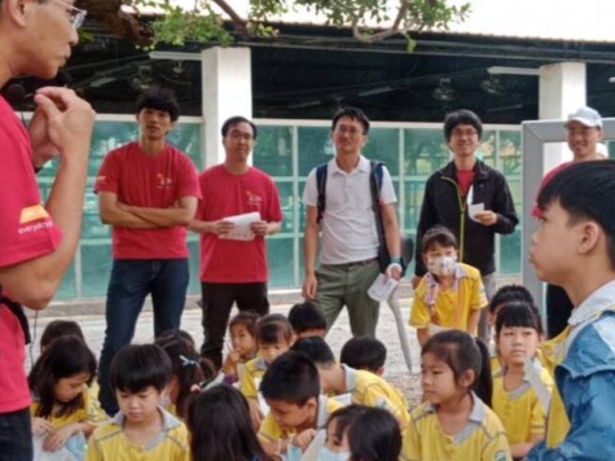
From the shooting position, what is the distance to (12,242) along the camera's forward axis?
1714 millimetres

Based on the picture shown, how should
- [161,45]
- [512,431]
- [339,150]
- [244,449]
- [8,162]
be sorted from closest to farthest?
[8,162]
[244,449]
[512,431]
[339,150]
[161,45]

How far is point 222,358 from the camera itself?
590 cm

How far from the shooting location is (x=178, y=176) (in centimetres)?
555

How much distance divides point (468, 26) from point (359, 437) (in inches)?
369

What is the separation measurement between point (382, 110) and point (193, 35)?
649cm

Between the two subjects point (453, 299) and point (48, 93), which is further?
point (453, 299)

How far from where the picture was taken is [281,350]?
462 cm

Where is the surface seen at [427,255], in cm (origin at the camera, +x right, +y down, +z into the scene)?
(65, 14, 544)

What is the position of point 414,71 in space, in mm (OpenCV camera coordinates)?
(1474, -2175, 13816)

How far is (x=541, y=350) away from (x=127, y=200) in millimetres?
3118

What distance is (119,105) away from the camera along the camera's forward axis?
12189mm

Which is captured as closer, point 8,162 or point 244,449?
point 8,162

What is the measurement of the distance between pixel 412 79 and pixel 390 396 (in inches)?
390

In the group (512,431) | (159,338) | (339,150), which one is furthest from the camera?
(339,150)

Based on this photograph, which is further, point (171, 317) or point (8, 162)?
point (171, 317)

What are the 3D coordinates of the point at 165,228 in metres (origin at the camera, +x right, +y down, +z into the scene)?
(-0.77, -0.01, 5.42)

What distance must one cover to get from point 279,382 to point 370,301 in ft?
7.57

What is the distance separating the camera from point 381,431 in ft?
9.78

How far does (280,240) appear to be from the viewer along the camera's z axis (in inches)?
520

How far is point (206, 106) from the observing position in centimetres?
1177

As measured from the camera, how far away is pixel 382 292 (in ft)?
18.7

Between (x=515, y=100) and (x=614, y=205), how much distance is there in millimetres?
12828
